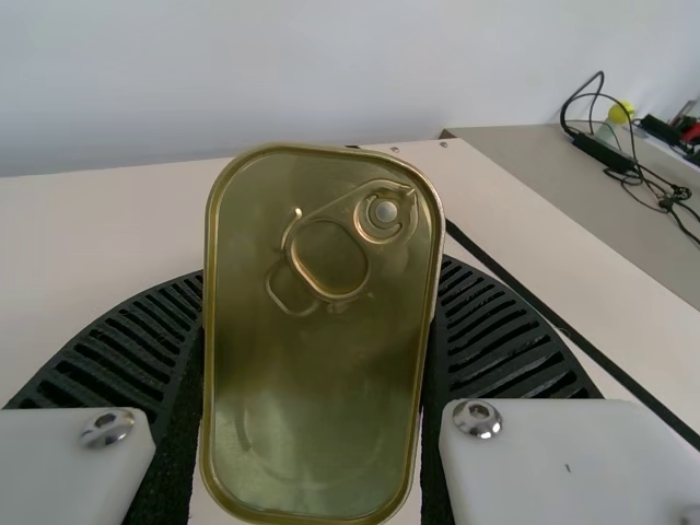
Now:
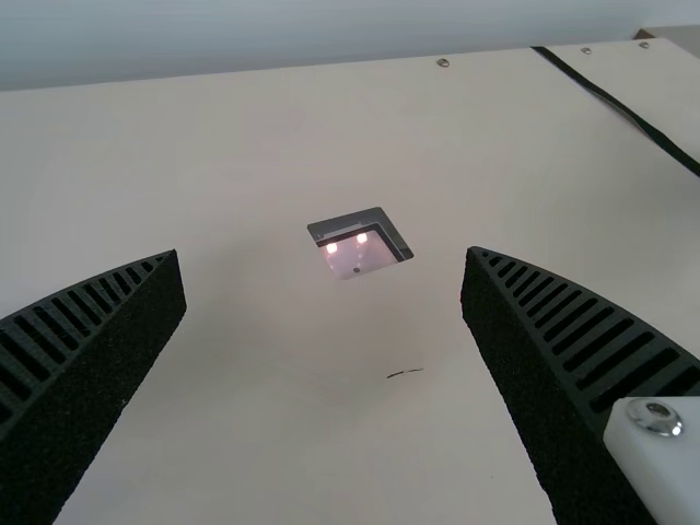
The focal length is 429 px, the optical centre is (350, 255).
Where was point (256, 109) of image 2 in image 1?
[29, 222]
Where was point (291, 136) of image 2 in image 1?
[70, 251]
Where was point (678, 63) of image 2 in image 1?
[469, 160]
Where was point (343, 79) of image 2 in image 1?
[145, 183]
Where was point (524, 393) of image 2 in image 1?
on the gripper
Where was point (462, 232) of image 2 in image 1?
hidden
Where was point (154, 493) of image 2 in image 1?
out of view
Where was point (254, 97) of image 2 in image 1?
[29, 208]
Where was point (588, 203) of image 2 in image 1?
hidden
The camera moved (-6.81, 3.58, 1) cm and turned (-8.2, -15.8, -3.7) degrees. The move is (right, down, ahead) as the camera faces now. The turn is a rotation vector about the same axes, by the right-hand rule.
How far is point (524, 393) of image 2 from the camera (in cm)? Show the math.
Match in image 1: it moves with the camera, so can't triangulate
Depth ≈ 9.2 cm
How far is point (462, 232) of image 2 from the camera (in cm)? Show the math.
Match in image 1: hidden, so can't triangulate
Depth ≈ 32.7 cm
